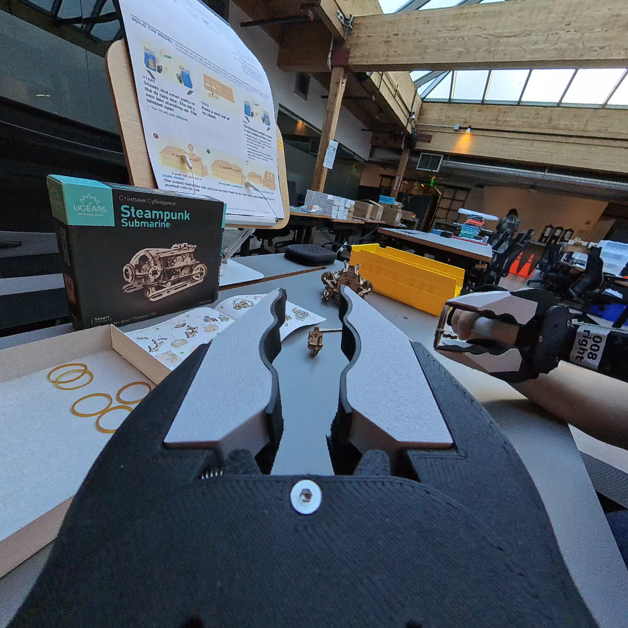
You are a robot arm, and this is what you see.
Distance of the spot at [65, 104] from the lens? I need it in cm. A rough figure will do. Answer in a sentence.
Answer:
The depth at the spot at [65, 104] is 283 centimeters.
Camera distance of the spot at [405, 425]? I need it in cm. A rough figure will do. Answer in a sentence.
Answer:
The spot at [405, 425] lies at roughly 7 centimeters from the camera.
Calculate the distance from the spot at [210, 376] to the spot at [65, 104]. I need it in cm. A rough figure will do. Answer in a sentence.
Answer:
The direct distance between the spot at [210, 376] and the spot at [65, 104] works out to 443 centimeters.
